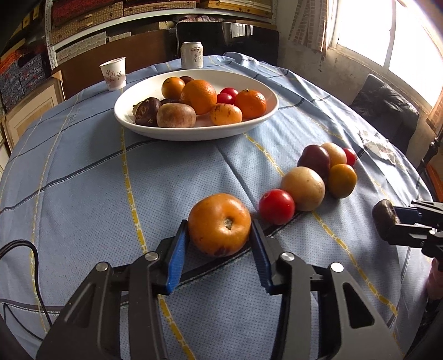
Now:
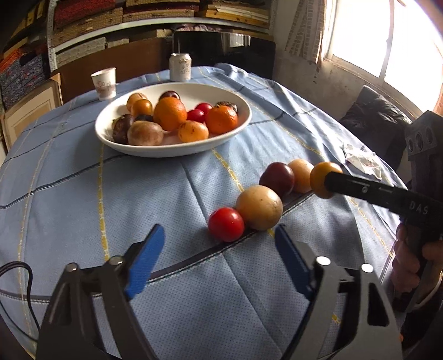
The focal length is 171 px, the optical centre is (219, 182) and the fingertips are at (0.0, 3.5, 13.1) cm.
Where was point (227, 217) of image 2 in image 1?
[278, 198]
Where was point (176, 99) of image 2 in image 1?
[205, 82]
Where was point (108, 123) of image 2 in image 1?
[128, 109]
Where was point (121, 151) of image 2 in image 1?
[149, 135]
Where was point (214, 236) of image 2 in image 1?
[265, 218]
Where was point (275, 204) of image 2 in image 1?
[320, 185]
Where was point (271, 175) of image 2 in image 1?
[309, 157]
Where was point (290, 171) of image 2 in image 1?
[325, 152]
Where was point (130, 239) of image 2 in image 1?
[172, 230]
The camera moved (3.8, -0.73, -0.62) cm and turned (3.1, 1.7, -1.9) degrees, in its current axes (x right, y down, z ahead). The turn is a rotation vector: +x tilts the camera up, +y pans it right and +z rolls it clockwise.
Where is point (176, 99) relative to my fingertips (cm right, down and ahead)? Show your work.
Match in image 1: (205, 82)
Lens distortion: too large to triangulate
Depth ≈ 20.5 cm
Right of the camera ≈ -5.7 cm
Down from the camera ≈ -11.1 cm
Offset = (right, down, depth) − fingertips = (-5.7, -11.1, 20.5) − (0.0, 3.5, 13.1) = (-5.7, -14.6, 7.4) cm
Between the fingers? no
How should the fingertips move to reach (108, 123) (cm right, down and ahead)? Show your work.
Match in image 1: (128, 109)
Lens distortion: too large to triangulate
Depth ≈ 22.7 cm
Right of the camera ≈ -18.3 cm
Down from the camera ≈ -9.8 cm
Offset = (right, down, depth) − fingertips = (-18.3, -9.8, 22.7) − (0.0, 3.5, 13.1) = (-18.3, -13.3, 9.6) cm
Between the fingers? no
